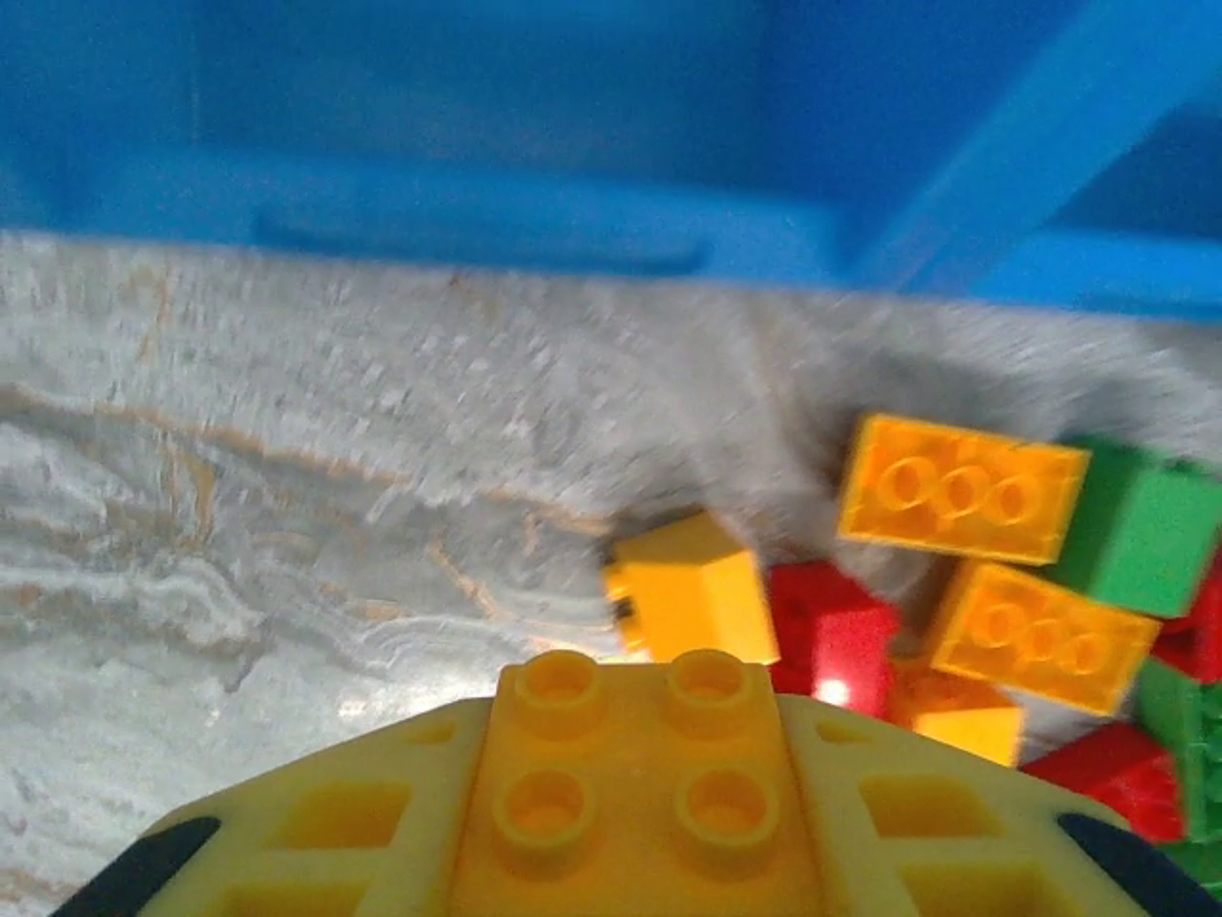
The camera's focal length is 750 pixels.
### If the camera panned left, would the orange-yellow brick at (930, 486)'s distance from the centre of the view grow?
yes

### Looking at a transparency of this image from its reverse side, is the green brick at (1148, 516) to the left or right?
left

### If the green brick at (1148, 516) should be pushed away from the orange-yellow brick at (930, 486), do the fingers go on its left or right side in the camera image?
left

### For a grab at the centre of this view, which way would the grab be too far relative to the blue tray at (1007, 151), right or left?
left

